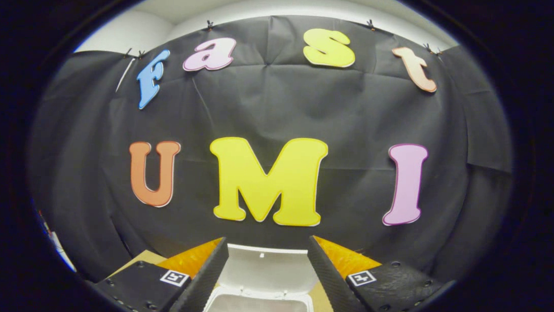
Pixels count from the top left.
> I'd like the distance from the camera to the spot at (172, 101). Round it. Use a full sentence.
The camera sees the spot at (172, 101) at a depth of 50cm.
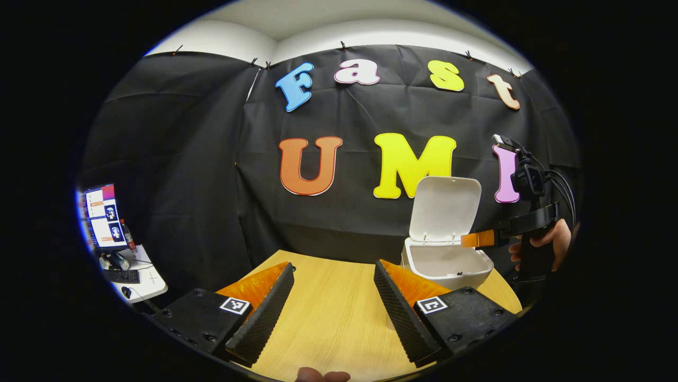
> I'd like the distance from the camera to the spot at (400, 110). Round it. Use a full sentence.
The camera sees the spot at (400, 110) at a depth of 59cm.
